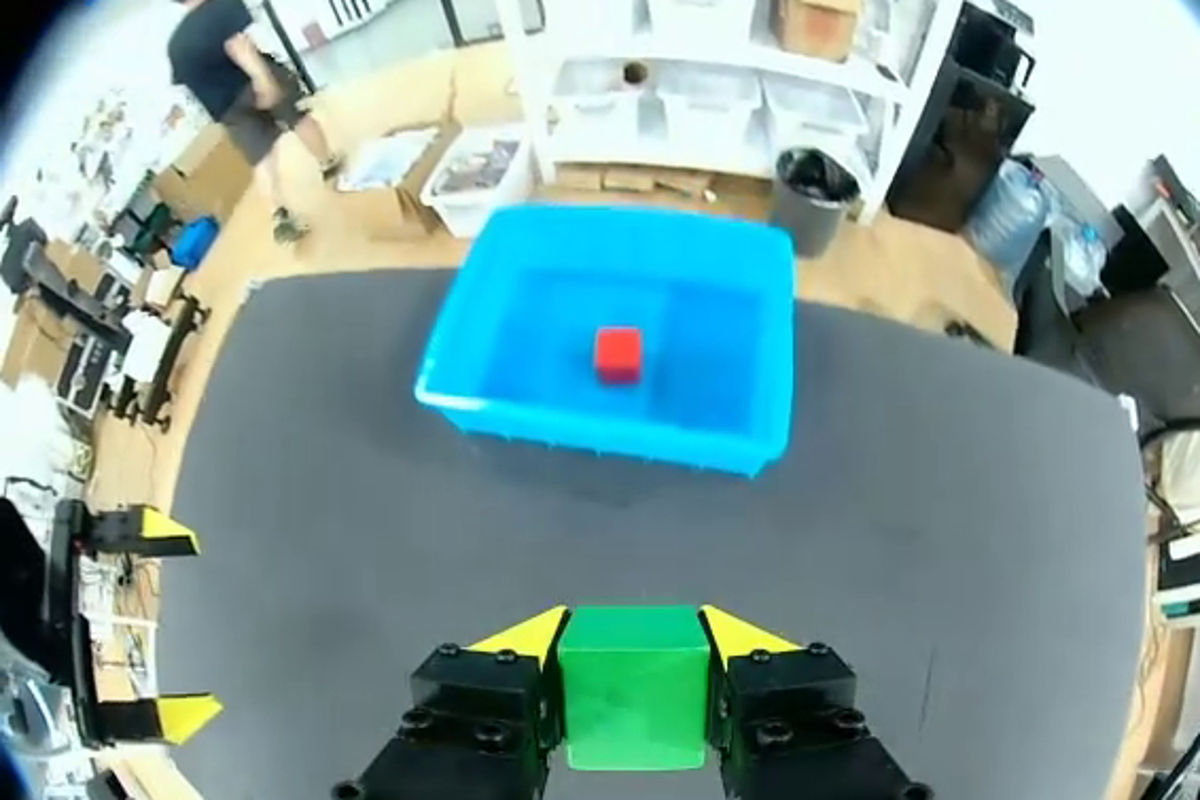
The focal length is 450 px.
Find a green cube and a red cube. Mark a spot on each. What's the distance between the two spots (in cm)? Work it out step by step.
Green cube: at (632, 661), depth ≈ 9.0 cm
Red cube: at (620, 346), depth ≈ 29.4 cm
Difference across the image ≈ 11.6 cm
Depth difference = 29.4 - 9.0 = 20.4 cm
Total distance = √(difference across the image² + depth difference²) = √(11.6² + 20.4²) = 23.5 cm
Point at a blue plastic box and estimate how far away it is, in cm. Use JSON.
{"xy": [554, 274], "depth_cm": 34.8}
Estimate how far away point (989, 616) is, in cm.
25.8
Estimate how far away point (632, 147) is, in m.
1.191
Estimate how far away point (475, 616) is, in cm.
27.3
